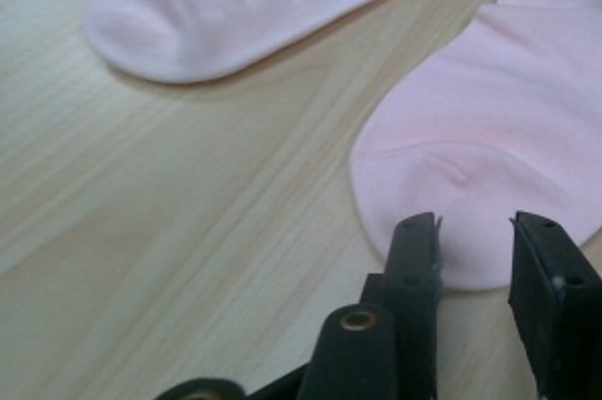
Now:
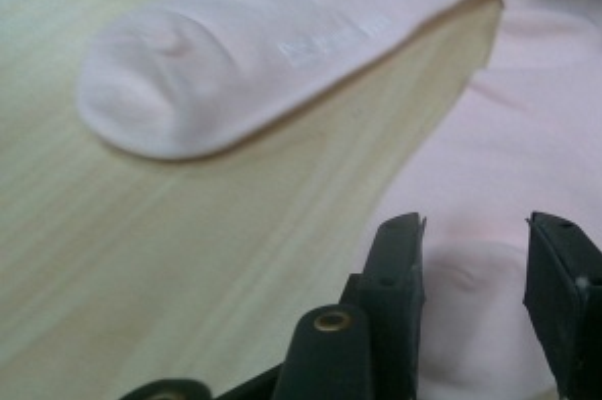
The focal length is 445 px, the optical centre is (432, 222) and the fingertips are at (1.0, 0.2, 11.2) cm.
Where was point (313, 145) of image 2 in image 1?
[316, 75]
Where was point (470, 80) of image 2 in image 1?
[476, 13]
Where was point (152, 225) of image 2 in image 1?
[159, 142]
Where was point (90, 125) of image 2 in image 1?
[98, 49]
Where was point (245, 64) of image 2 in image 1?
out of view
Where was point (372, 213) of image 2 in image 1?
[367, 124]
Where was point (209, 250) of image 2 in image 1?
[215, 165]
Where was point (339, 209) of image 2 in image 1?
[342, 129]
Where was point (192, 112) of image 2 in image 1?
[198, 37]
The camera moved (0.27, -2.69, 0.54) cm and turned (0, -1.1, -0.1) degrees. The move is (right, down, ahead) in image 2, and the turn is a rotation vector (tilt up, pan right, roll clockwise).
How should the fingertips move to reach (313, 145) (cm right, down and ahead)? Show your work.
Match in image 1: (316, 75)
Lens distortion: small
Without the rotation = (316, 75) rotated by (0, 1.1, 0.1) degrees = (325, 76)
Disparity in y = 76 - 145 = -69 px
Pixels from centre = 76 - 222 = -146 px
Depth = (focal length × move down - pixels from centre × move ahead) / disparity = (445 × (-2.69) - (-146) × 0.54) / (-69) = (-1197.05 - (-78.84)) / (-69) = -1118.21 / (-69) = 16.2 cm
Right of the camera = (x - centre x) × depth / focal length = (313 - 432) × 16.2 / 445 = -4.3 cm
Down from the camera = (y - centre y) × depth / focal length = (145 - 222) × 16.2 / 445 = -2.8 cm
Offset = (right, down, depth) - fingertips = (-4.3, -2.8, 16.2) - (1.0, 0.2, 11.2) = (-5.3, -3.0, 5.0) cm
If I closed now, would that point be between the fingertips? no
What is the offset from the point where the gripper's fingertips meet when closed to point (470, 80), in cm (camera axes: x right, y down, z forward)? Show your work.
Match in image 1: (476, 13)
Lens distortion: small
Without the rotation = (476, 13) rotated by (0, 1.1, 0.1) degrees = (485, 13)
Disparity in y = 13 - 80 = -67 px
Pixels from centre = 13 - 222 = -209 px
Depth = (focal length × move down - pixels from centre × move ahead) / disparity = (445 × (-2.69) - (-209) × 0.54) / (-67) = (-1197.05 - (-112.86)) / (-67) = -1084.19 / (-67) = 16.2 cm
Right of the camera = (x - centre x) × depth / focal length = (470 - 432) × 16.2 / 445 = 1.4 cm
Down from the camera = (y - centre y) × depth / focal length = (80 - 222) × 16.2 / 445 = -5.2 cm
Offset = (right, down, depth) - fingertips = (1.4, -5.2, 16.2) - (1.0, 0.2, 11.2) = (0.4, -5.4, 5.0) cm
If I closed now, would that point be between the fingertips? no
